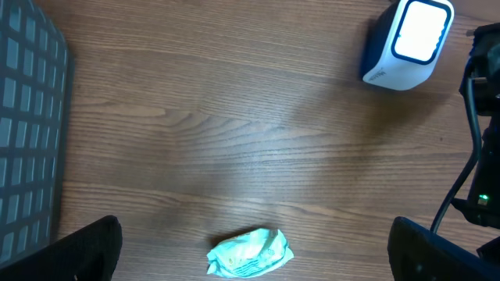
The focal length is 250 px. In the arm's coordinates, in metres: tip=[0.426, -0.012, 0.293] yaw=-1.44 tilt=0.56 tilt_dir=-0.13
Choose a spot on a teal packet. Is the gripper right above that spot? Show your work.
Teal packet: at (248, 254)
Where the gripper would land: (219, 179)
Error right in the picture ≈ 0.040 m
Error up in the picture ≈ -0.101 m
Picture right, in the arm's axes = (cos(yaw), sin(yaw)) = (cos(-1.44), sin(-1.44)) = (0.130, -0.991)
Picture up, in the arm's axes = (-sin(yaw), cos(yaw)) = (0.991, 0.130)
Move = error right * picture right + error up * picture up = 0.040 * (0.130, -0.991) + (-0.101) * (0.991, 0.130) = (-0.095, -0.053) m
Goal = tip + move = (0.426, -0.012) + (-0.095, -0.053) = (0.331, -0.065) m
Distance to move = sqrt((-0.095)^2 + (-0.053)^2) = 0.109 m
Lined up (within 0.02 m)? 0.109 >= 0.02, so no
